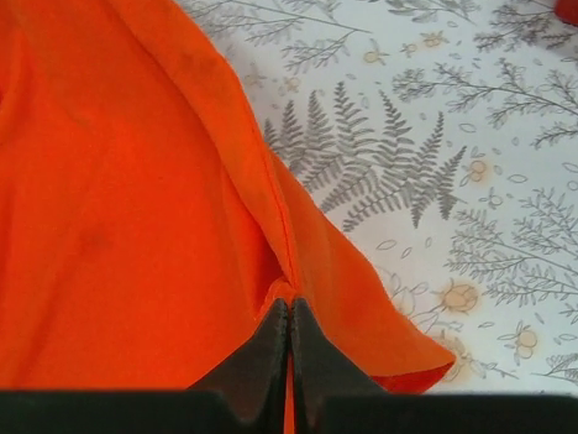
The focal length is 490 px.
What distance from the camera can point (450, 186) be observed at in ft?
1.014

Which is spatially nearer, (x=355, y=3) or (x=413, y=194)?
(x=413, y=194)

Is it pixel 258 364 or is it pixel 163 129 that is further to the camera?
pixel 163 129

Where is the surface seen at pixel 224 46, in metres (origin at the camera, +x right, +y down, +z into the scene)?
(-0.049, -0.128, 0.372)

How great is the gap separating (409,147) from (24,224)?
264 mm

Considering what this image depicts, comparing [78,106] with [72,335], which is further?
[78,106]

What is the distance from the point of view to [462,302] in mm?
293

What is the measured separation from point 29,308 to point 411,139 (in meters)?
0.274

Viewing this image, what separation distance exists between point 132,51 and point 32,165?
10.5cm

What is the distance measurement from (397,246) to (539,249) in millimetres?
84

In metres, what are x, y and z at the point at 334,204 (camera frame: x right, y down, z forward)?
(0.030, -0.008, 0.326)

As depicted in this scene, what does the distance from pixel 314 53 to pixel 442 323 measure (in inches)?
8.08

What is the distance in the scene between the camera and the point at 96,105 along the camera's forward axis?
1.094 ft

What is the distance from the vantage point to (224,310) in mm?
284

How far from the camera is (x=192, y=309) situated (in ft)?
0.951

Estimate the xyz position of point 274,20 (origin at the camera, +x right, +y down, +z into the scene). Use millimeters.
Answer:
(-10, -144, 366)

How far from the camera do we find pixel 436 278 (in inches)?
11.79

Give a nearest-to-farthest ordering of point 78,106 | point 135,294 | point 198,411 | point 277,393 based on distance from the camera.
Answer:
point 198,411
point 277,393
point 135,294
point 78,106

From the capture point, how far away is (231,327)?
28.0cm

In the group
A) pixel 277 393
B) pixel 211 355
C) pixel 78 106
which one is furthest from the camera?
pixel 78 106

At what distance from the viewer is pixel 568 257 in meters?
0.283

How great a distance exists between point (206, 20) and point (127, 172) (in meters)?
0.143

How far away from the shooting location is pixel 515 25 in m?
0.320
